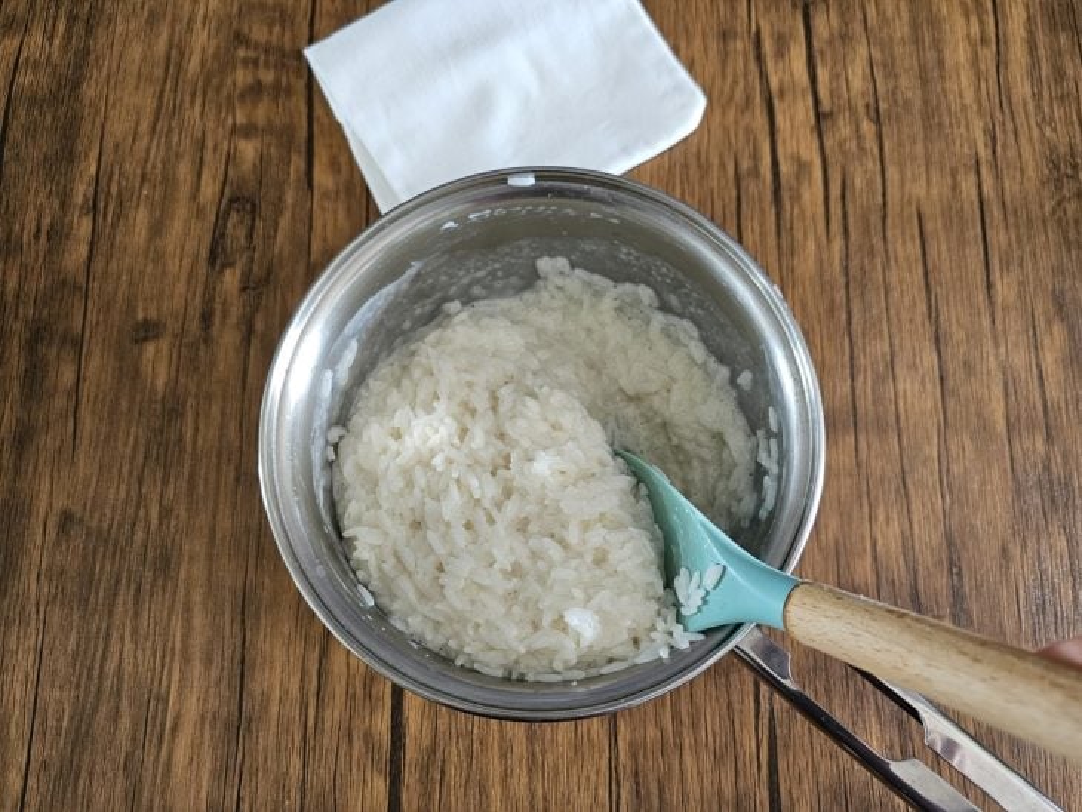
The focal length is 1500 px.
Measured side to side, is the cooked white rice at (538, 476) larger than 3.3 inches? Yes
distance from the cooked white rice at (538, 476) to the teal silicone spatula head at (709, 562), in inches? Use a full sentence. The direct distance between the cooked white rice at (538, 476) and the teal silicone spatula head at (709, 562) works out to 2.5 inches.
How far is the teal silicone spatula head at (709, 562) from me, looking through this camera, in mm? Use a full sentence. Looking through the camera, the teal silicone spatula head at (709, 562) is about 464 millimeters away.
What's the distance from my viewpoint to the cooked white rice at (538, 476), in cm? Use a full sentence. The cooked white rice at (538, 476) has a depth from the camera of 49.0 centimeters.
